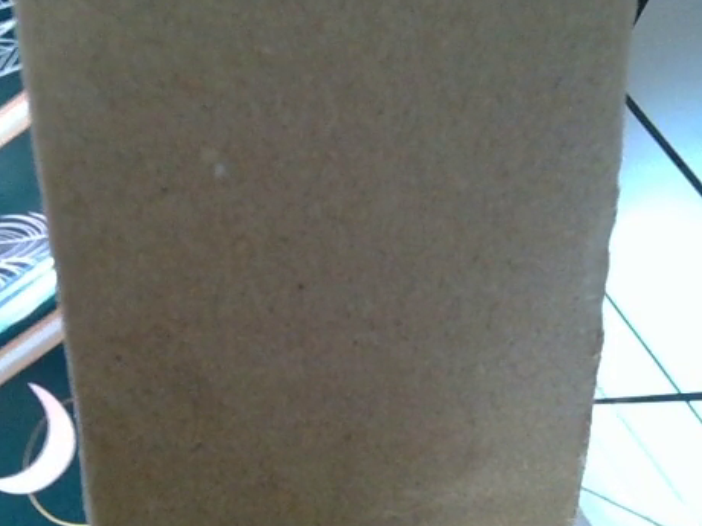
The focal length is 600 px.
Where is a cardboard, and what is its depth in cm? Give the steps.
Position in the image: (333, 192)
Edges: (67, 344), (598, 344)
Apparent size = 598 − 67 = 531 px
Actual size ≈ 5.2 cm
Distance = focal length × actual size / apparent size = 600 × 5.2 / 531 = 5.9 cm
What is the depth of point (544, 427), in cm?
6.3
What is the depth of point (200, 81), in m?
0.051
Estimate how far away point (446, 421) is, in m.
0.061
